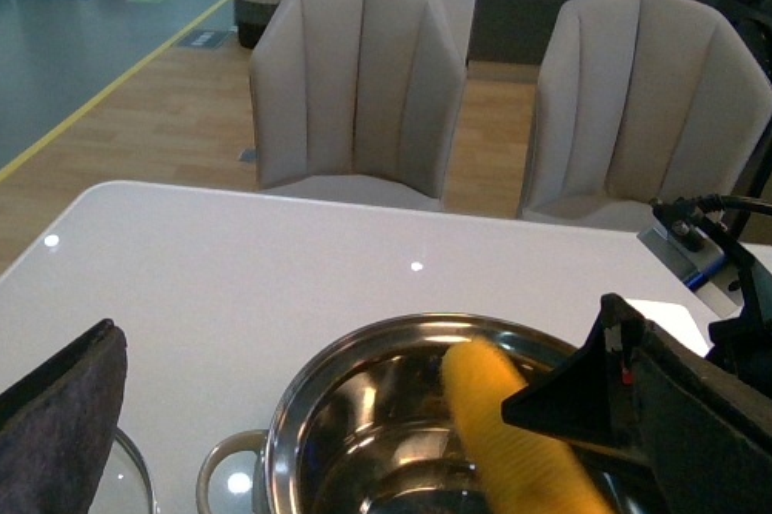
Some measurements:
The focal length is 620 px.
[request] From the tips of the fingers, how far is it to the pot at <362, 480>?
[reply] Roughly 33.7 centimetres.
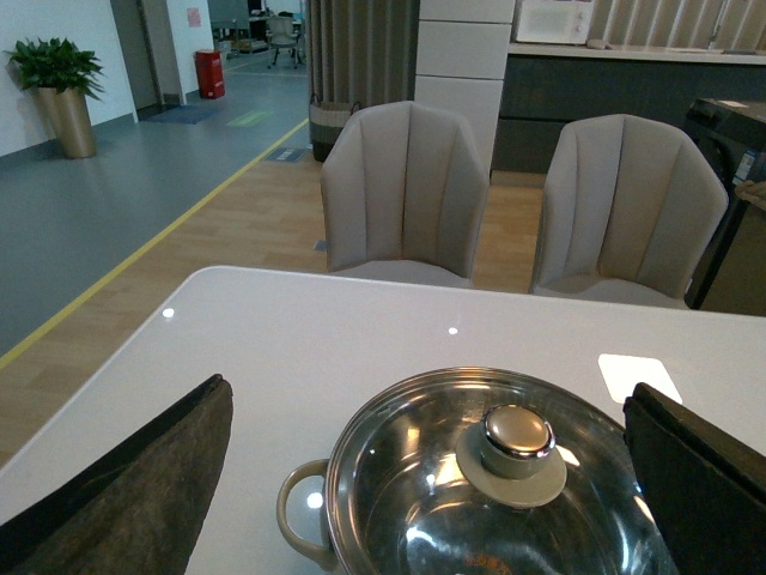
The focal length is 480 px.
[request] From the tips of the fingers, how far is it to the pot at <445, 479>?
[reply] Roughly 34.7 centimetres.
